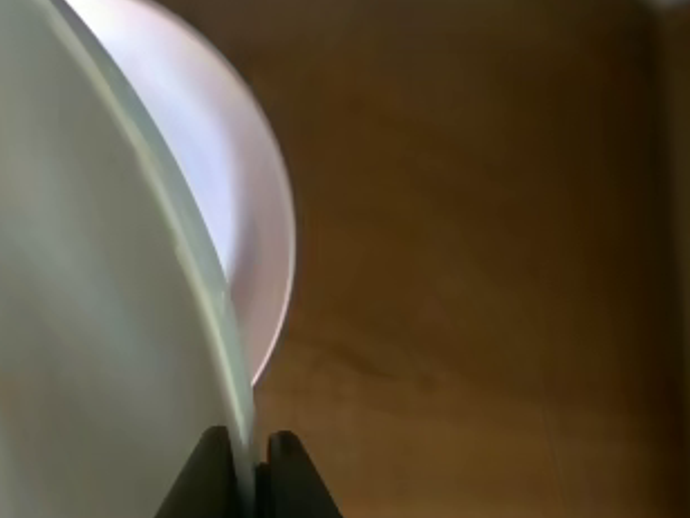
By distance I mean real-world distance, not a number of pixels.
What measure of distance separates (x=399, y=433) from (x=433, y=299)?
0.08 metres

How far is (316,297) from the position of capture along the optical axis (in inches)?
14.77

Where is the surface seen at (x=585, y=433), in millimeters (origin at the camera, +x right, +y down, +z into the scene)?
(167, 122, 553)

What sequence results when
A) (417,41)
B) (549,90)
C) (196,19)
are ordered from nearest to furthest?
(196,19), (417,41), (549,90)

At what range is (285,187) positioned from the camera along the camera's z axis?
30.0 cm

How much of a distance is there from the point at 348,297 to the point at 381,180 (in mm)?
74

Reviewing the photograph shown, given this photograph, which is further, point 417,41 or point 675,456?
point 675,456

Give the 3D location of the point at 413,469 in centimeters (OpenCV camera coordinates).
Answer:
(3.5, 11.4, 41.5)

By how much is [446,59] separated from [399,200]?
118 millimetres

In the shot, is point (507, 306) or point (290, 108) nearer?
point (290, 108)

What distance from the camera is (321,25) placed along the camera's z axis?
401mm

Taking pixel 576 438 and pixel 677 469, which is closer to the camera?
pixel 576 438

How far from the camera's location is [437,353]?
1.447 feet

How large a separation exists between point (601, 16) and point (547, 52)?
0.395 ft

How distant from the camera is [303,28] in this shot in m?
0.39

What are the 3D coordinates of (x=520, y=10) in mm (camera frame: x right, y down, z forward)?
(133, -191, 565)

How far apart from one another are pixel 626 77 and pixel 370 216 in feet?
1.28

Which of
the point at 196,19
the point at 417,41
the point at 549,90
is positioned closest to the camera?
the point at 196,19

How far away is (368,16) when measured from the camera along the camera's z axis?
0.43 m

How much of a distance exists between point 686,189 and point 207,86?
57.9 centimetres

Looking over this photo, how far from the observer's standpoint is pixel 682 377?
68.2 cm

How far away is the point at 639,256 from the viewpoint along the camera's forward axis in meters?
0.65

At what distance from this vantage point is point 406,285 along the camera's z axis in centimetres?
42.8
